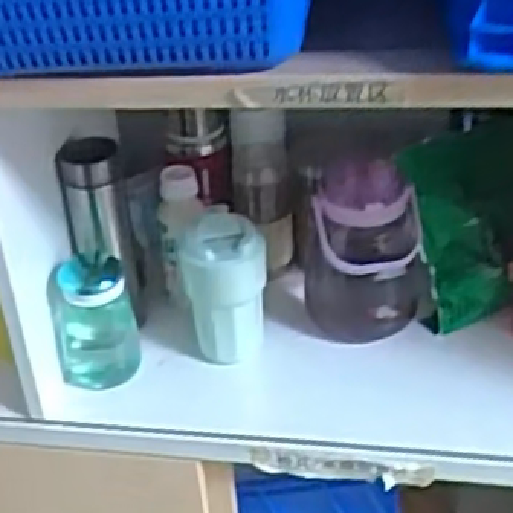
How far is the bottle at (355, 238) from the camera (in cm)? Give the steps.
Edges: (369, 157), (359, 343)
True size ≈ 19.8 cm
Apparent size = √((369 - 359)² + (343 - 157)²) = 186 px
Focal length ≈ 940 px
Depth = focal length × true size / apparent size = 940 × 19.8 / 186 = 100.1 cm
